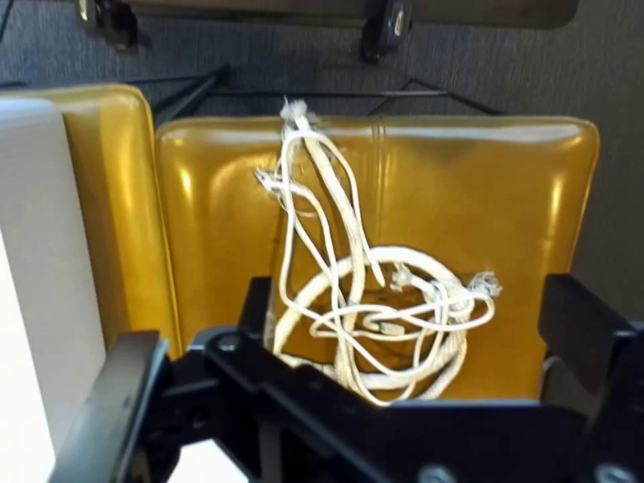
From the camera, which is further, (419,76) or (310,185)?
(419,76)

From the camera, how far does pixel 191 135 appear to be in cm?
49.1

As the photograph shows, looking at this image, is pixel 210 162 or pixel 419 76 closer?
pixel 210 162

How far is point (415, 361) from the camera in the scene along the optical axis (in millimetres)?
575

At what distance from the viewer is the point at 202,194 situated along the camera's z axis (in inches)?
19.78

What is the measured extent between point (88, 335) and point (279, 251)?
0.210 m

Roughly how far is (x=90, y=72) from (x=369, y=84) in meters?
0.649

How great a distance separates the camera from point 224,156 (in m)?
0.497

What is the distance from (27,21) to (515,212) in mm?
1137

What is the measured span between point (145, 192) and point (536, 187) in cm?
40.4

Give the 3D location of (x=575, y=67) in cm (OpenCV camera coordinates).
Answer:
(62.0, -42.5, 120.4)

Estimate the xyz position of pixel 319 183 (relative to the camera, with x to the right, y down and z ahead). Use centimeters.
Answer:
(-0.3, -6.1, 51.4)

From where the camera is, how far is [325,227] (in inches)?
20.76

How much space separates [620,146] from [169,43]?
114.3 cm

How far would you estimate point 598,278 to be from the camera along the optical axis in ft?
4.525

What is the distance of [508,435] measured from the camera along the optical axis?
0.088 metres

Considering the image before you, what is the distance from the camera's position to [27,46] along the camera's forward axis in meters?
1.116

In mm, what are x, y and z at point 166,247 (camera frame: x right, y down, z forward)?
(-164, 7, 516)

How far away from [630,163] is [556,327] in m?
1.371

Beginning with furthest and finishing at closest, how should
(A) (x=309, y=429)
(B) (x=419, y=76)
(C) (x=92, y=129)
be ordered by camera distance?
(B) (x=419, y=76) > (C) (x=92, y=129) > (A) (x=309, y=429)

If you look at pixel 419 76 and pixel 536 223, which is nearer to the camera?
pixel 536 223

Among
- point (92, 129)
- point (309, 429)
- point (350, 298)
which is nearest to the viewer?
point (309, 429)

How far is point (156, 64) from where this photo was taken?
3.663 feet
